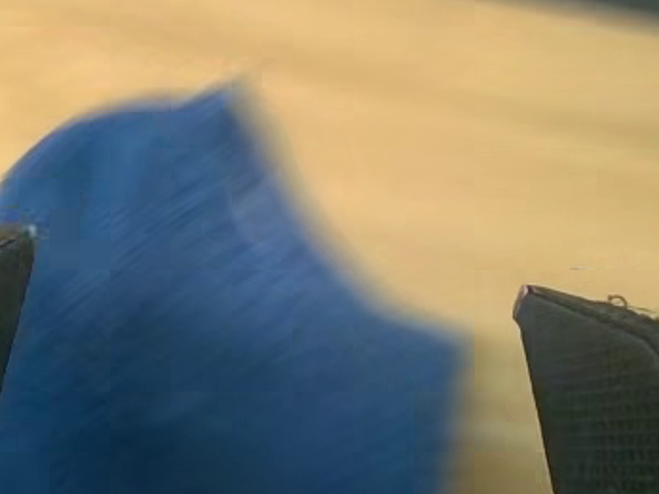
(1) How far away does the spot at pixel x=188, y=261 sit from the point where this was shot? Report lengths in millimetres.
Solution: approx. 127 mm
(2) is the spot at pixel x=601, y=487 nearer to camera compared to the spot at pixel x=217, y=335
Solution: yes
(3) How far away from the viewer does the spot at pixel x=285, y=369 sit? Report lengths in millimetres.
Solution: approx. 121 mm
